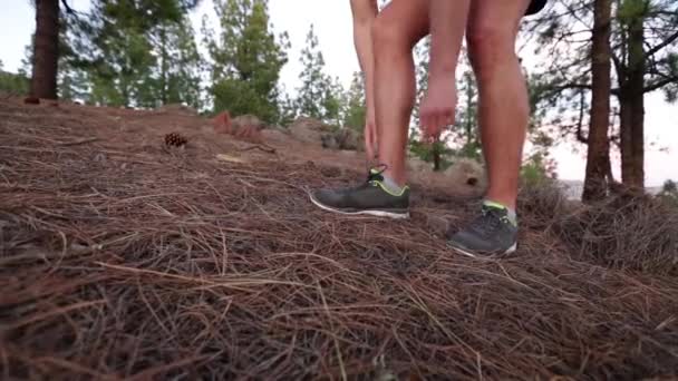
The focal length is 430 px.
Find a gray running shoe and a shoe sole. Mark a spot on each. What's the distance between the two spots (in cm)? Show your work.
Gray running shoe: pixel (365, 198), depth ≈ 120.2 cm
Shoe sole: pixel (361, 212), depth ≈ 119.6 cm
Difference across the image ≈ 3.8 cm
Depth difference = 120.2 - 119.6 = 0.6 cm
Distance = √(difference across the image² + depth difference²) = √(3.8² + 0.6²) = 3.8 cm
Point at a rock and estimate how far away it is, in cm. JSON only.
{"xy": [240, 126], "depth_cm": 376.4}
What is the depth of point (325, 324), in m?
0.704
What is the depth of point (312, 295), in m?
0.773
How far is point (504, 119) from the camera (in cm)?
110.8
